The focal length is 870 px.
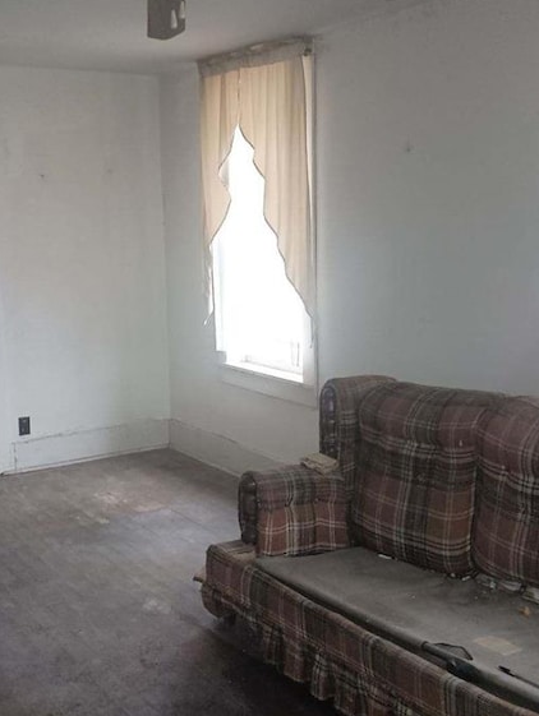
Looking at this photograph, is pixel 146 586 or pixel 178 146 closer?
pixel 146 586

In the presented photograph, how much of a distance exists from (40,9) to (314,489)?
2.25 meters

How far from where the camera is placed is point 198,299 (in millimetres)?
5513

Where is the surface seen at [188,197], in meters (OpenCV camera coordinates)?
(-0.51, -1.01, 5.46)

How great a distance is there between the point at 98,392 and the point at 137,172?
145cm

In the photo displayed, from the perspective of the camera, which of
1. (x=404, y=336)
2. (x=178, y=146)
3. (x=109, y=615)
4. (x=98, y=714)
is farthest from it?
(x=178, y=146)

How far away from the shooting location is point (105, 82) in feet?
17.8

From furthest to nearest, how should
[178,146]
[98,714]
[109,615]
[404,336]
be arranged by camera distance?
[178,146], [404,336], [109,615], [98,714]

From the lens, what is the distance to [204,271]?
5.25 m

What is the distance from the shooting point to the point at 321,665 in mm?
2670

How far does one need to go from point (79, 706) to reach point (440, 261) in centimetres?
230

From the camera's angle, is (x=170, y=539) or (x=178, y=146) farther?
(x=178, y=146)

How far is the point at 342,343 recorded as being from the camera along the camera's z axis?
14.4 ft

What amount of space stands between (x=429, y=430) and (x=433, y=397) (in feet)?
0.49

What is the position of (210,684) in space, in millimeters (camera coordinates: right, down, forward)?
(-198, 1090, 2891)

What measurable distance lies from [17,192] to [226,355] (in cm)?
160

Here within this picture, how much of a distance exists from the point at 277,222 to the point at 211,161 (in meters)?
0.71

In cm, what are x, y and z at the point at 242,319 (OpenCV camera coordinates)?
(-16, -23, 517)

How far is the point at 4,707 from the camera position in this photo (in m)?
2.76

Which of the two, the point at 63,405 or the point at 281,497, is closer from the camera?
the point at 281,497

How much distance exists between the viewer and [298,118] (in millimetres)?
4355

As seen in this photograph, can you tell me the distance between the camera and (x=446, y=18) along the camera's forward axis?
365 cm

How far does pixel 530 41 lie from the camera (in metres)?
3.34
